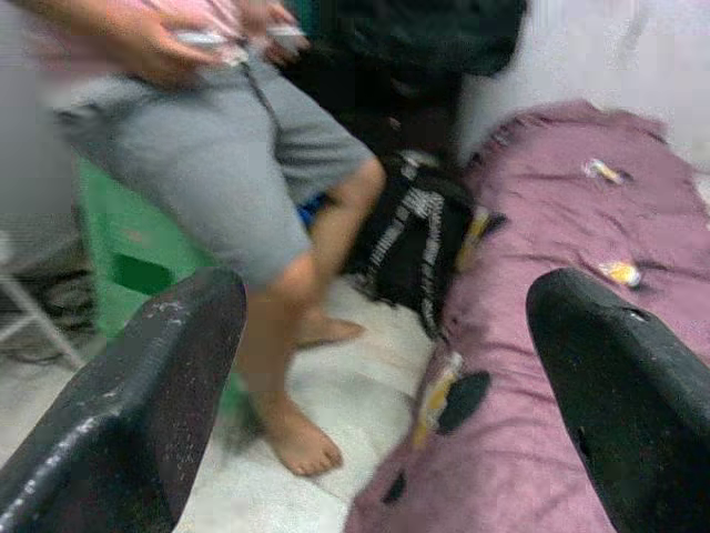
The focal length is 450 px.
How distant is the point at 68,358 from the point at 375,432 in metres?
0.743

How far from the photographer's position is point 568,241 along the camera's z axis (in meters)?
0.838

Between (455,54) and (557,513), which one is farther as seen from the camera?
(455,54)

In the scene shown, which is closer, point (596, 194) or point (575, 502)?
point (575, 502)

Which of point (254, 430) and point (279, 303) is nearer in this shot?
point (279, 303)

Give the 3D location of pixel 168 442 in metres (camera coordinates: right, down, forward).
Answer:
(-0.027, 0.025, 0.065)

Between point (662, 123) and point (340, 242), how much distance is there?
40.28 inches

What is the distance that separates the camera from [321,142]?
884 mm

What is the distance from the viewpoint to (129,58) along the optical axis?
1.975ft

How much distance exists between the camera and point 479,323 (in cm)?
67.1

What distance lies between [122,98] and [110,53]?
58 mm

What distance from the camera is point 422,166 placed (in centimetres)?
117.7

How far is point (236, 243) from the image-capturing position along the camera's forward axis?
621mm

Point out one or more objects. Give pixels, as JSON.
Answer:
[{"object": "black bag", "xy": [416, 239]}]

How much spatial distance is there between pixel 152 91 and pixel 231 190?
0.179 meters

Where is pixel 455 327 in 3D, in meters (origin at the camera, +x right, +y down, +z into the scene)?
(0.162, 0.101, 0.761)

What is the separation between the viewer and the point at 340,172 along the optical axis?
2.971ft

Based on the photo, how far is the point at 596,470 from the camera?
7.8 cm
